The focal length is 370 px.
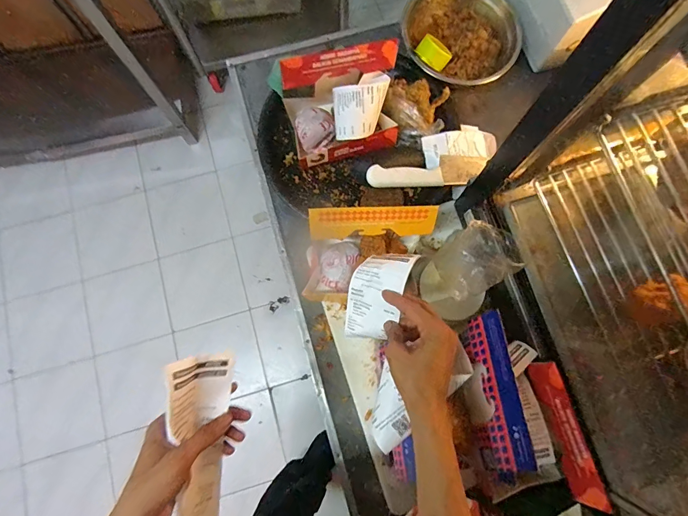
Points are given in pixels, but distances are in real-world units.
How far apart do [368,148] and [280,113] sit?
161 mm

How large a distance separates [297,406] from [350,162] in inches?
38.53

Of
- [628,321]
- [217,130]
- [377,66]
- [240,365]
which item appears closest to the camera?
[628,321]

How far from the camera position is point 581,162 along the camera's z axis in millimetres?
505

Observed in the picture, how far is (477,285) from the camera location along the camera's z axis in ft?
1.624

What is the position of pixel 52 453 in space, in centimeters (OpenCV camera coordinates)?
(-103.4, 69.4, 132.9)

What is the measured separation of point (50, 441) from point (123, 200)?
906mm

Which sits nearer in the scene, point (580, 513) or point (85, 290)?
point (580, 513)

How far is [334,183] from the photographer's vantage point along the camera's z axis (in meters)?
0.653

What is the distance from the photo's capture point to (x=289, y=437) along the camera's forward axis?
51.05 inches

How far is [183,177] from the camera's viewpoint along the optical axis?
1.508 m

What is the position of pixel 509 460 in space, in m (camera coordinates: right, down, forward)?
(0.180, 0.221, 0.408)

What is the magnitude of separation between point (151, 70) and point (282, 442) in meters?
1.434

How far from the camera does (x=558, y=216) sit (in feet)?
1.705

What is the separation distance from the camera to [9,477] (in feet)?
4.391

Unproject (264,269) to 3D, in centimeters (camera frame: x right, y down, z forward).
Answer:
(-30.0, 4.4, 142.2)

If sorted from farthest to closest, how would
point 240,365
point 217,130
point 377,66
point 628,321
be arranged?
1. point 217,130
2. point 240,365
3. point 377,66
4. point 628,321

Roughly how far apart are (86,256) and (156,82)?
0.721 meters

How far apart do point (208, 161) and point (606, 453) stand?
4.886 ft

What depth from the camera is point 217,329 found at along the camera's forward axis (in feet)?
4.521

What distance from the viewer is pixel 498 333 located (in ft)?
1.490

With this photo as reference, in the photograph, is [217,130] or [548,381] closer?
[548,381]

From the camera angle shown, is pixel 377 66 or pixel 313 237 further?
pixel 377 66
